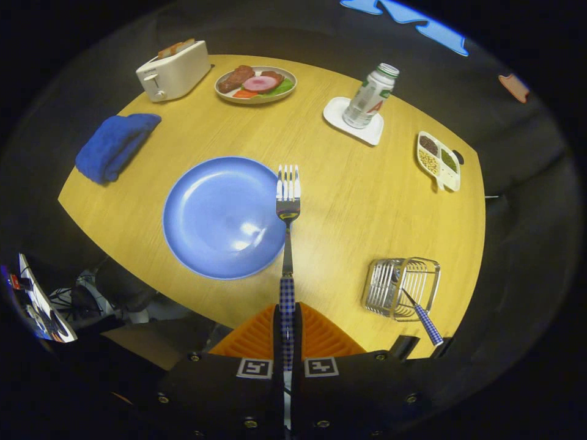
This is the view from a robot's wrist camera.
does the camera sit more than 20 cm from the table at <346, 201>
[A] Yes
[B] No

[A]

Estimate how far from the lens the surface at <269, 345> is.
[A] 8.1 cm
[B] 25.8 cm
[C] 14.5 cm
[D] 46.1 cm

[A]

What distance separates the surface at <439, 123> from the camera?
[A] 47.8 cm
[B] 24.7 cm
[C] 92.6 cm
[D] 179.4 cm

[A]

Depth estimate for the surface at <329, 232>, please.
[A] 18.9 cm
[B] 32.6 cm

[B]

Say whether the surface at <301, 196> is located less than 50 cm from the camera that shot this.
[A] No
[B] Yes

[B]

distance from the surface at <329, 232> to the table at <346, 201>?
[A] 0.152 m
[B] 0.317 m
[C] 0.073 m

[C]

